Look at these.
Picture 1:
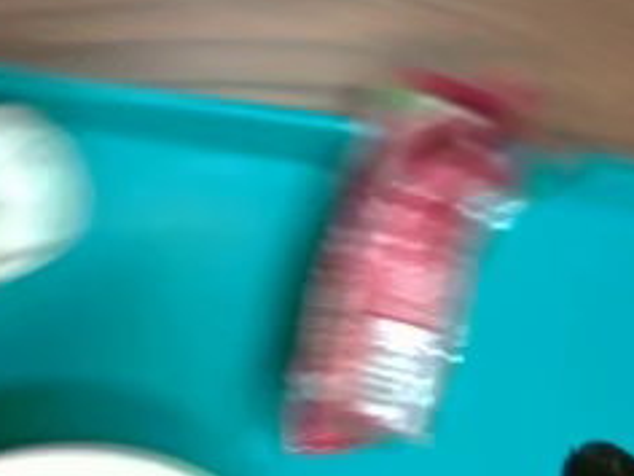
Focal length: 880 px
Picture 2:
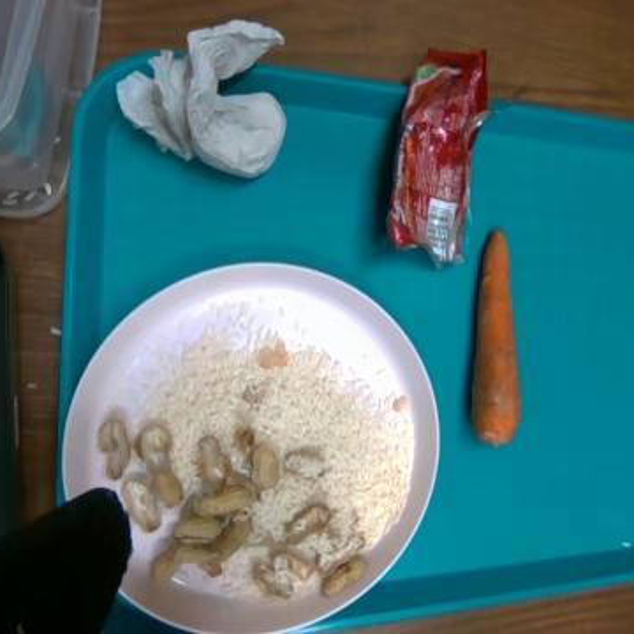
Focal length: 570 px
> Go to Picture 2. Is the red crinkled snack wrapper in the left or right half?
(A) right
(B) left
A
